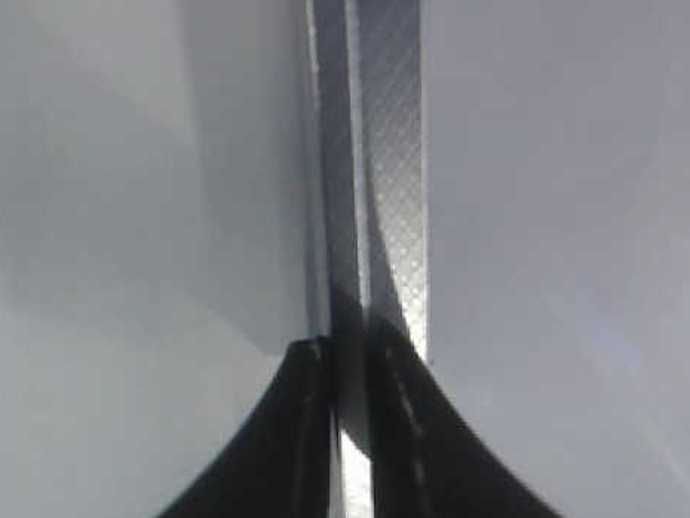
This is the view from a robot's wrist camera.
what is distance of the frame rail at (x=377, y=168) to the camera approximately 10.6 centimetres
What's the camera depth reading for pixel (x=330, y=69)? approximately 9.8 centimetres
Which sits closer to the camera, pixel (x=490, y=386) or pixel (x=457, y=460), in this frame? pixel (x=457, y=460)
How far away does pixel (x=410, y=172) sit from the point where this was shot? approximately 10.8 centimetres
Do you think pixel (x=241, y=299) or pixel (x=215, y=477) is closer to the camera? pixel (x=215, y=477)
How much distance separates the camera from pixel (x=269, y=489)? approximately 7.8 centimetres
